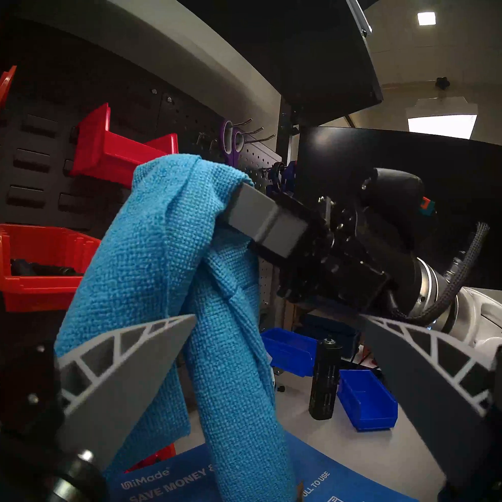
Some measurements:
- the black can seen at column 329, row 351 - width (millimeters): 65
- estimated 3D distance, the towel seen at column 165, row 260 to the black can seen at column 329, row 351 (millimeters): 564
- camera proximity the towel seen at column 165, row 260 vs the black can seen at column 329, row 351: towel
